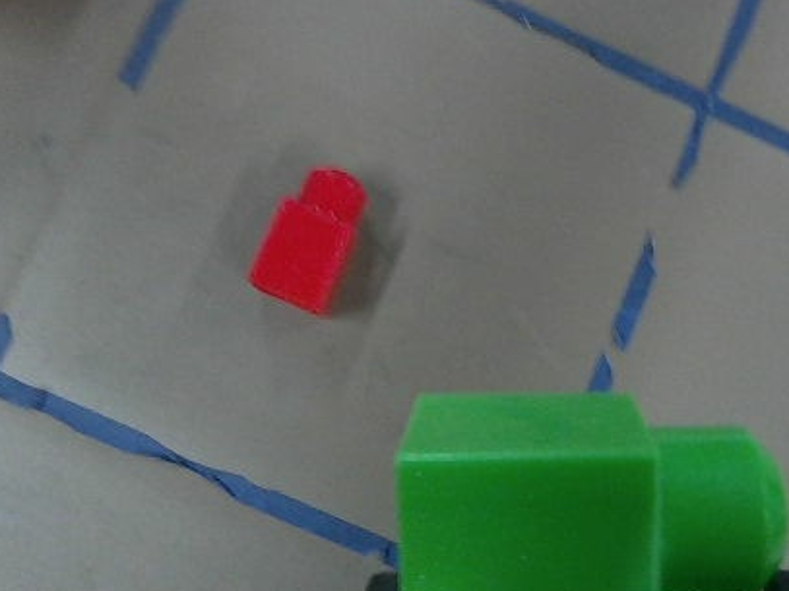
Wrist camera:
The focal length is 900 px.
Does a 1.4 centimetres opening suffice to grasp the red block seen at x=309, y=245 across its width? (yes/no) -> No.
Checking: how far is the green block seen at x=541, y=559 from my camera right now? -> 12.7 centimetres.
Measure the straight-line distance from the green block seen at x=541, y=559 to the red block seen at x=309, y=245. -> 25.2 centimetres.
